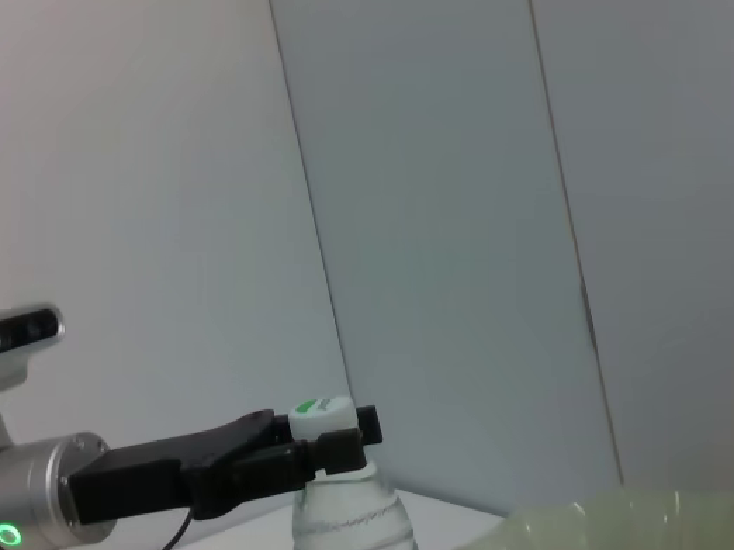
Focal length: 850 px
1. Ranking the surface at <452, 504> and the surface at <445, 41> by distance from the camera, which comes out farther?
surface at <452, 504>
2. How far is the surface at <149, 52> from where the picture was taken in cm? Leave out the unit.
85.3
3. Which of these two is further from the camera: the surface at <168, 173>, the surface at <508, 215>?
surface at <168, 173>
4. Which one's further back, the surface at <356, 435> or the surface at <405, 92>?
surface at <405, 92>
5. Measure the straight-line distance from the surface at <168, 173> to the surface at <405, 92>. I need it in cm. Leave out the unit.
26.3
